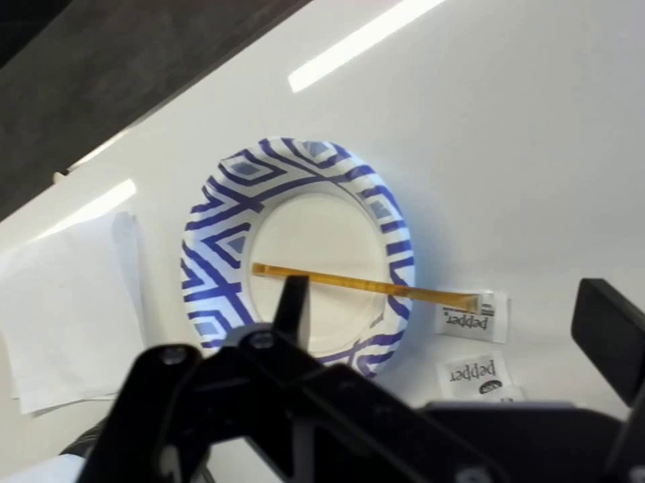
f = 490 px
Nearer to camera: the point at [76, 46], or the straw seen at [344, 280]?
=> straw seen at [344, 280]
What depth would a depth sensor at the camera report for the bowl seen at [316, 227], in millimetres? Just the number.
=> 298
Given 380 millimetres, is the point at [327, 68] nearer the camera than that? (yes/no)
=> yes
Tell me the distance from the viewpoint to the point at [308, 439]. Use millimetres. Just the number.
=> 97
